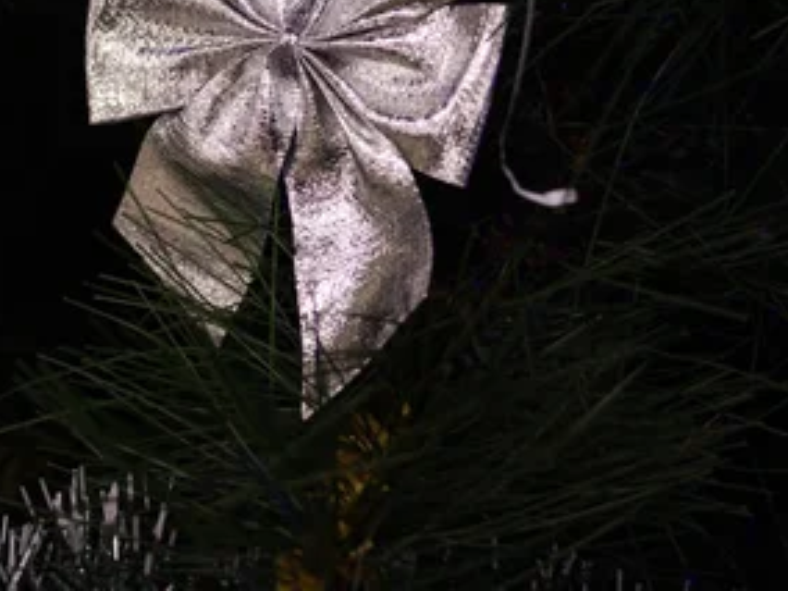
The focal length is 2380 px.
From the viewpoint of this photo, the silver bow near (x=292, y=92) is 39 cm away.
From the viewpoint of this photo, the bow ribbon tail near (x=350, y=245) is 38 cm away.
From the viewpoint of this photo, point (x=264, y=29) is 39 cm away.
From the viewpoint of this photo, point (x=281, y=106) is 39 cm away.
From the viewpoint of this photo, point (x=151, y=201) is 39 cm away.
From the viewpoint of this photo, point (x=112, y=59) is 39 cm away.
